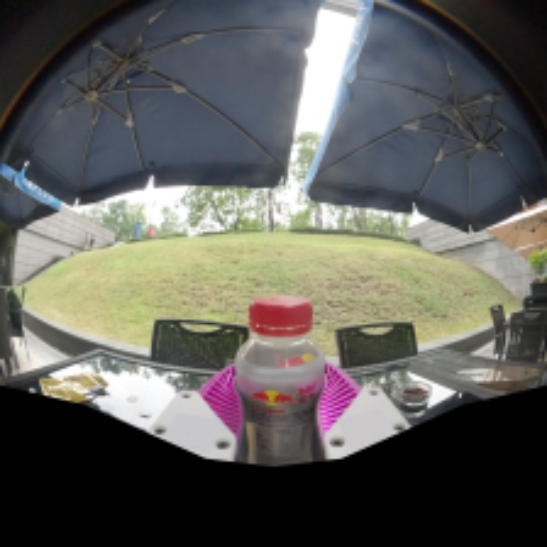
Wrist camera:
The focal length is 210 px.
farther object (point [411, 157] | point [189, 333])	point [411, 157]
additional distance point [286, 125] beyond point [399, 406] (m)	0.9
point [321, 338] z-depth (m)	2.8
